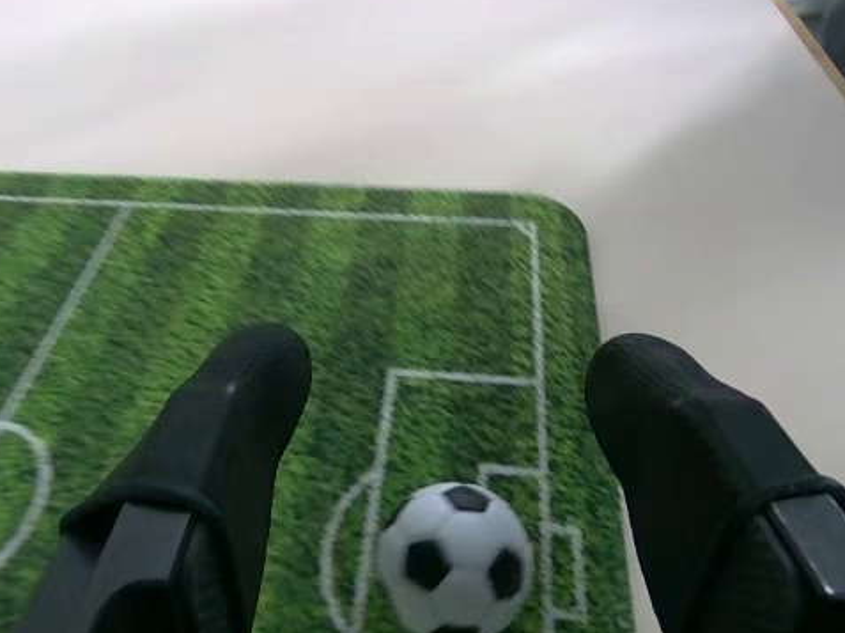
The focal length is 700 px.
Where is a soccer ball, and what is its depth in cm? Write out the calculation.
Pixel: (452, 559)
Endpoints: (388, 593), (527, 533)
Size in pixels = √((527 - 388)² + (593 - 533)²) = 151 px
True size ≈ 2.4 cm
Depth = focal length × true size / size in pixels = 700 × 2.4 / 151 = 11.1 cm
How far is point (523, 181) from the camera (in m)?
0.20
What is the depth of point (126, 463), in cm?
7.1
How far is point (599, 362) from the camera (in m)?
0.11
